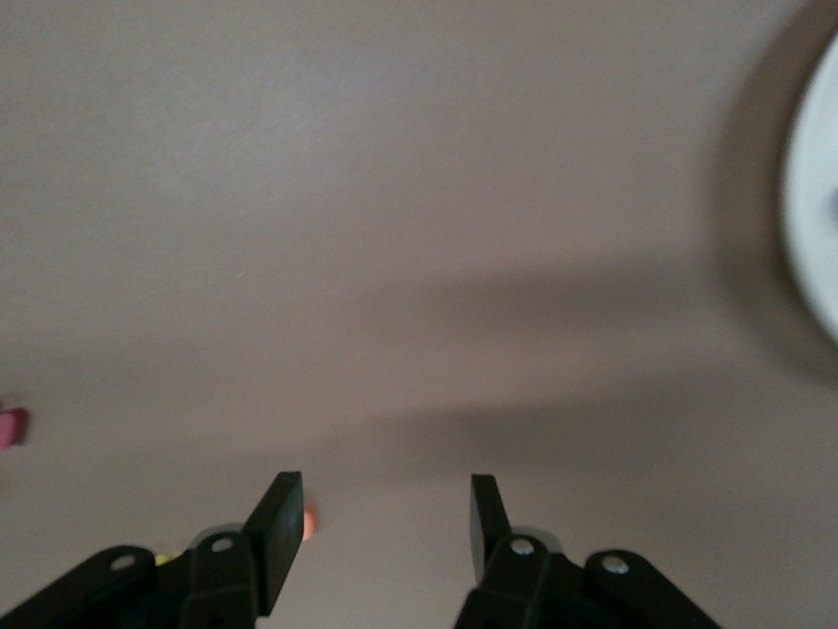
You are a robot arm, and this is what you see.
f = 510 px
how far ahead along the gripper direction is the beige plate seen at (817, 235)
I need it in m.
approx. 0.062 m
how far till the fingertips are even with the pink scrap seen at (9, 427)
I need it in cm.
approx. 9.0 cm
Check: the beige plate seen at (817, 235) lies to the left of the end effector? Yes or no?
no
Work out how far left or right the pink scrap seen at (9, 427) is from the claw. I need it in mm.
196 mm to the left
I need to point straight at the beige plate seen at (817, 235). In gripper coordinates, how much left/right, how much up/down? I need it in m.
0.182 m to the right and 0.088 m up
